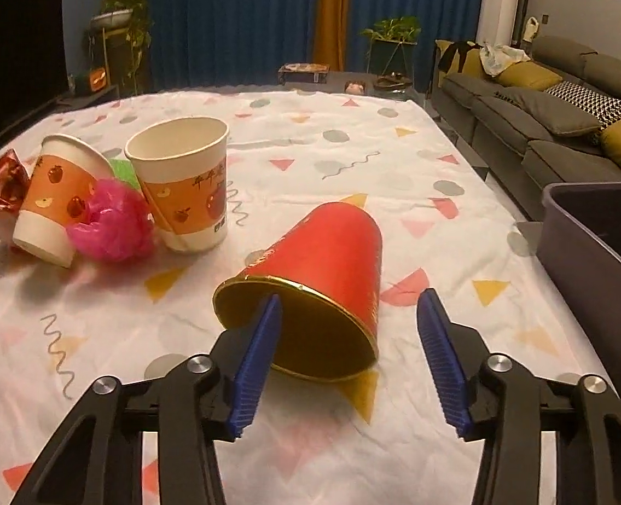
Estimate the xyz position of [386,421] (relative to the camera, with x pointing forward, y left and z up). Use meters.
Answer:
(0.146, -0.034, -0.082)

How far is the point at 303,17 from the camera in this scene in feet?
8.375

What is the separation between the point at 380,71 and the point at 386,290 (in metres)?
1.218

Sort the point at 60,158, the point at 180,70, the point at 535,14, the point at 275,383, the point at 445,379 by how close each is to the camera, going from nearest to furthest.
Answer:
1. the point at 445,379
2. the point at 275,383
3. the point at 60,158
4. the point at 535,14
5. the point at 180,70

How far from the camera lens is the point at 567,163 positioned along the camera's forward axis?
103.7cm

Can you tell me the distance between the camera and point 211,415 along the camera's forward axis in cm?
6.9

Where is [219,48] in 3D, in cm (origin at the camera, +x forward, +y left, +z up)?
(271.6, 92.0, 189.9)

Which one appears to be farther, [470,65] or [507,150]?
[470,65]

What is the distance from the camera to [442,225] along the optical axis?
0.264 m

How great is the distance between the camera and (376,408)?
0.152 meters

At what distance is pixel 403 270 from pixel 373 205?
0.264 ft

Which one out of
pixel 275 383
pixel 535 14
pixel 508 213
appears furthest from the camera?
pixel 535 14

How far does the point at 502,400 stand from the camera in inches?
2.44

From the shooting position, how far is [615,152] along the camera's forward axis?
1.071 m

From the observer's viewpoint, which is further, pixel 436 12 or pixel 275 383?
pixel 436 12

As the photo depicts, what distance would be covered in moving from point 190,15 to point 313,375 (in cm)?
344.3

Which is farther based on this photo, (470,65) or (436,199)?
(470,65)

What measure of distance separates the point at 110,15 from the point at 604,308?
99.76 inches

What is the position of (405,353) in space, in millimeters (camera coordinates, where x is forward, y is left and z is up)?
(176, -51, -56)

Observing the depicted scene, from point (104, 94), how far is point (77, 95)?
0.199 meters

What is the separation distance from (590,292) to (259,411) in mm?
220

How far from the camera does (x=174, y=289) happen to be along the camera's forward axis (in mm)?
209

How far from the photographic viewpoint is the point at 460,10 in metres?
2.403
